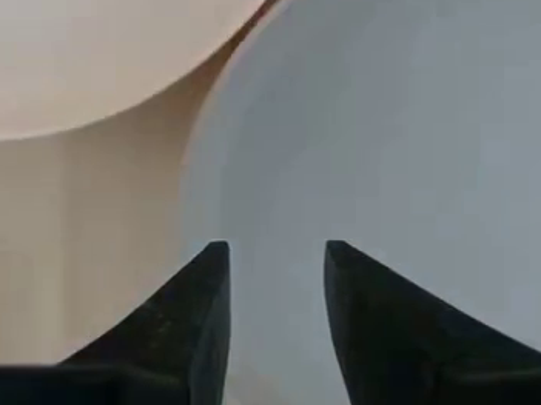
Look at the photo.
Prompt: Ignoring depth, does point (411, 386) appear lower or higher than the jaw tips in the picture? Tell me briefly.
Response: In the picture, point (411, 386) appears lower than the jaw tips.

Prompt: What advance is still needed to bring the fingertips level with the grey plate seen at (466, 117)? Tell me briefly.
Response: Roughly 0.044 m ahead of the tips.

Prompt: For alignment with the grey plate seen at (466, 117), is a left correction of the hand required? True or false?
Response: False.

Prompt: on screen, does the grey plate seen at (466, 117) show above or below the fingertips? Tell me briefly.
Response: The grey plate seen at (466, 117) appears above the fingertips in the photo.

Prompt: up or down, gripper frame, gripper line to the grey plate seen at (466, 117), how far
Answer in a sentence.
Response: Nudge it 0.021 m up.

